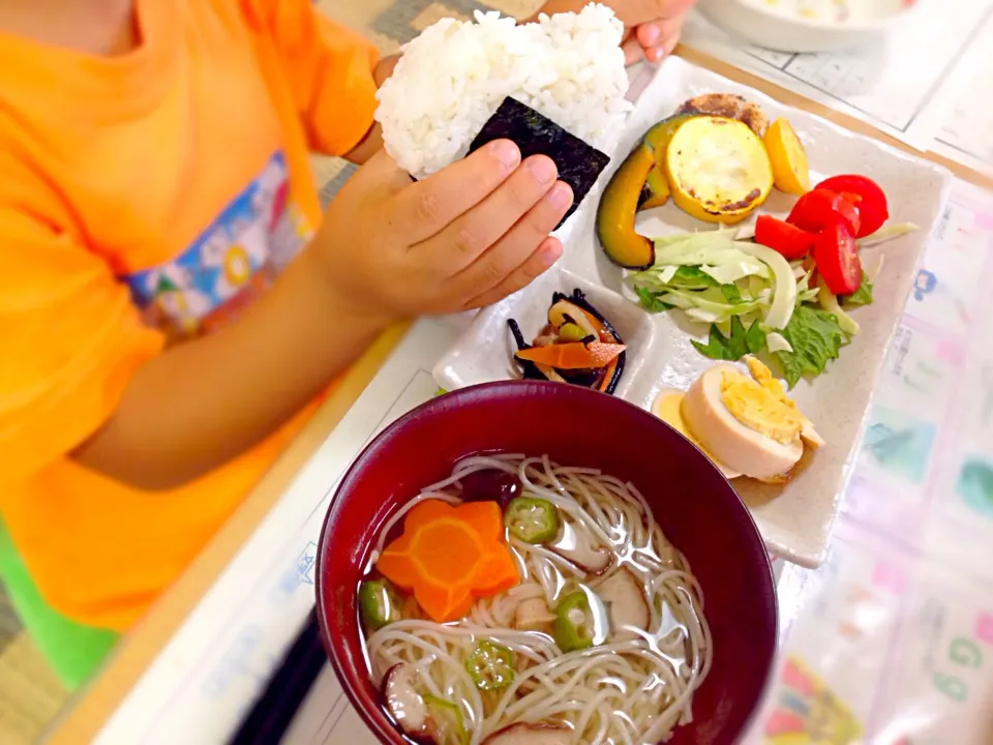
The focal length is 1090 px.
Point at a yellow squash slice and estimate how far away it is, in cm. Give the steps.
Pixel: (718, 170)
Endpoints: (681, 126), (753, 211)
Size in pixels = √((753 - 681)² + (211 - 126)²) = 111 px
Physical size ≈ 4.5 cm
Depth = focal length × physical size / size in pixels = 1090 × 4.5 / 111 = 44.2 cm
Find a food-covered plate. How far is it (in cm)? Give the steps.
Pixel: (741, 281)
Endpoints: (662, 476), (811, 116)
Size in pixels = √((811 - 662)² + (476 - 116)²) = 390 px
Physical size ≈ 14.8 cm
Depth = focal length × physical size / size in pixels = 1090 × 14.8 / 390 = 41.4 cm
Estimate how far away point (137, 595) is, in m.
0.407
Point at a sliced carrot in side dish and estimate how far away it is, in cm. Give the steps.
Pixel: (450, 557)
Endpoints: (380, 571), (506, 545)
Size in pixels = √((506 - 380)² + (571 - 545)²) = 129 px
Physical size ≈ 3.6 cm
Depth = focal length × physical size / size in pixels = 1090 × 3.6 / 129 = 30.4 cm
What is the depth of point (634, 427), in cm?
30.4
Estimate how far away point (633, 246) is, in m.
0.419
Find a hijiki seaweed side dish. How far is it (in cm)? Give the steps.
Pixel: (572, 346)
Endpoints: (510, 330), (624, 359)
Size in pixels = √((624 - 510)² + (359 - 330)²) = 118 px
Physical size ≈ 4.1 cm
Depth = focal length × physical size / size in pixels = 1090 × 4.1 / 118 = 37.9 cm
